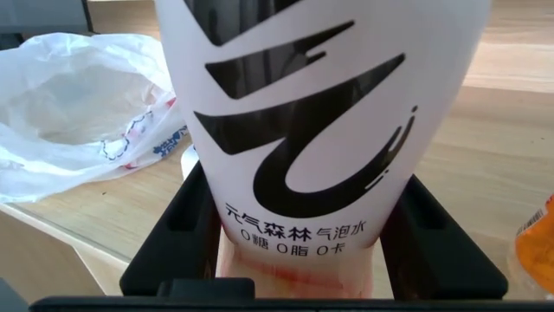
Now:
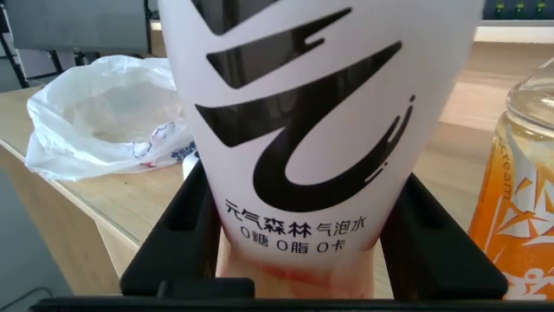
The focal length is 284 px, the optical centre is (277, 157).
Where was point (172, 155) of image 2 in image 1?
[155, 151]
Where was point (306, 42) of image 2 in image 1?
moved
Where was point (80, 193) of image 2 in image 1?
[44, 215]
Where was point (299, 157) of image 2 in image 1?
moved
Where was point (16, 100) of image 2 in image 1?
out of view
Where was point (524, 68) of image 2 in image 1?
[518, 18]
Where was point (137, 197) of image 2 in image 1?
[123, 208]
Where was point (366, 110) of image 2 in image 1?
moved
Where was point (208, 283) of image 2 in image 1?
on the gripper
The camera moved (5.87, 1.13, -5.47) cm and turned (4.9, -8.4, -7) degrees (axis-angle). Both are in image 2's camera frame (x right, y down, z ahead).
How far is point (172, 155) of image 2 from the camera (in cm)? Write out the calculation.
In image 1: (155, 151)
Lens distortion: small
Corrected for the turn = (155, 151) rotated by (-4.9, 8.4, 7) degrees = (202, 163)
Shift in x = 202 − 172 = 30 px
Pixels from centre = 202 − 277 = -75 px
Depth = (focal length × move right − pixels from centre × move ahead) / shift = (284 × 5.87 − (-75) × (-5.47)) / 30 = (1667.08 − 410.25) / 30 = 1256.83 / 30 = 41.9 cm
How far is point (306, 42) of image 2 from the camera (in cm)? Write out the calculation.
In image 1: it moved, so can't triangulate
Depth ≈ 4.8 cm
